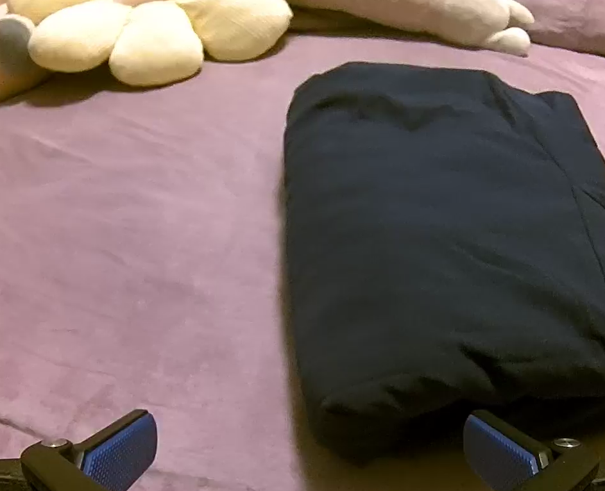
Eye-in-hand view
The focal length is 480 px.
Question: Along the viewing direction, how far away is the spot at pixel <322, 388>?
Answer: ~0.231 meters

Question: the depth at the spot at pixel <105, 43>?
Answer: ~0.655 meters

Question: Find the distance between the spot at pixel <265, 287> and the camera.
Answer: ~0.382 meters

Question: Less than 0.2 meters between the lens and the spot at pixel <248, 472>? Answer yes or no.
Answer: no

